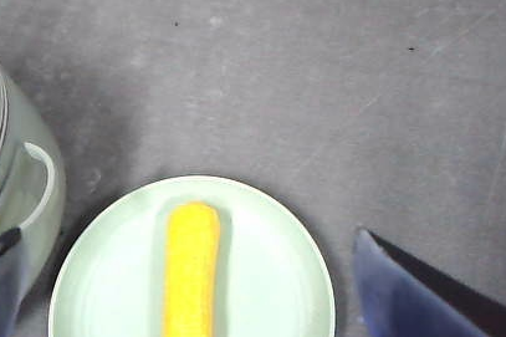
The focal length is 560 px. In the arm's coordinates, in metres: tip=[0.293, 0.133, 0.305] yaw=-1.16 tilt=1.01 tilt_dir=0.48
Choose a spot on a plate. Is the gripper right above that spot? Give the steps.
Plate: pixel (275, 302)
Going straight down, the gripper lands: below the picture
Offset right in the picture ≈ 0.035 m
Offset up in the picture ≈ 0.085 m
Picture right, in the arm's axes = (cos(yaw), sin(yaw)) = (cos(-1.16), sin(-1.16)) = (0.399, -0.917)
Picture up, in the arm's axes = (-sin(yaw), cos(yaw)) = (0.917, 0.399)
Move = offset right * picture right + offset up * picture up = 0.035 * (0.399, -0.917) + 0.085 * (0.917, 0.399) = (0.092, 0.002) m
New position = tip + move = (0.293, 0.133) + (0.092, 0.002) = (0.385, 0.135) m
Length of the move = sqrt(0.092^2 + 0.002^2) = 0.092 m
Lined up (within 0.02 m)? 0.092 >= 0.02, so no
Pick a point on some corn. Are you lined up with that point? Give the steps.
Corn: pixel (193, 229)
Going straight down, the gripper lands: below the picture
Offset right in the picture ≈ -0.021 m
Offset up in the picture ≈ 0.127 m
Picture right, in the arm's axes = (cos(yaw), sin(yaw)) = (cos(-1.16), sin(-1.16)) = (0.399, -0.917)
Picture up, in the arm's axes = (-sin(yaw), cos(yaw)) = (0.917, 0.399)
Move = offset right * picture right + offset up * picture up = -0.021 * (0.399, -0.917) + 0.127 * (0.917, 0.399) = (0.108, 0.070) m
New position = tip + move = (0.293, 0.133) + (0.108, 0.070) = (0.401, 0.203) m
Length of the move = sqrt(0.108^2 + 0.070^2) = 0.129 m
Lined up (within 0.02 m)? 0.129 >= 0.02, so no
